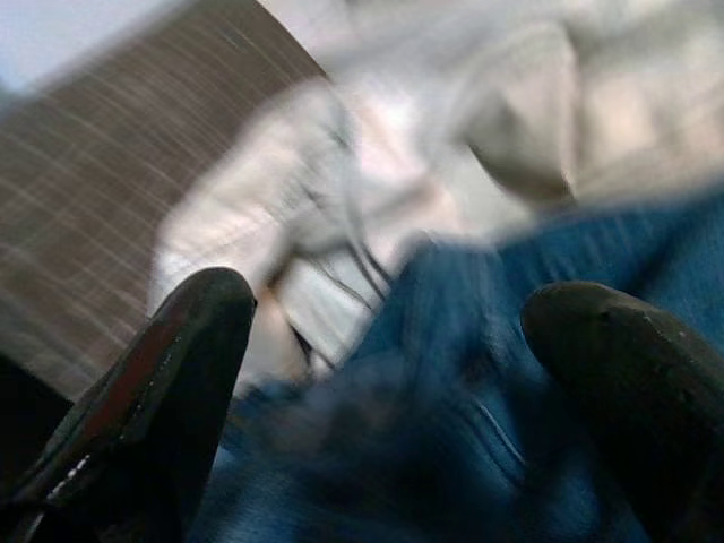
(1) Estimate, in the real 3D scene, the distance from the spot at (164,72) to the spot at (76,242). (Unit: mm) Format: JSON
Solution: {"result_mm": 153}
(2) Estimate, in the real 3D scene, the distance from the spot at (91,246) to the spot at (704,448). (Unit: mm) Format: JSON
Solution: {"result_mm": 306}
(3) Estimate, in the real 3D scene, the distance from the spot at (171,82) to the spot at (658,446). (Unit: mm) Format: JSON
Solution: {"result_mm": 375}
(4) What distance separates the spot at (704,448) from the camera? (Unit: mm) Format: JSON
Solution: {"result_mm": 60}
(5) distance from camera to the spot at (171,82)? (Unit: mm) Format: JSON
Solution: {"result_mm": 346}
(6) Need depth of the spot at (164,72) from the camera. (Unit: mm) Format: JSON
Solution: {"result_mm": 347}
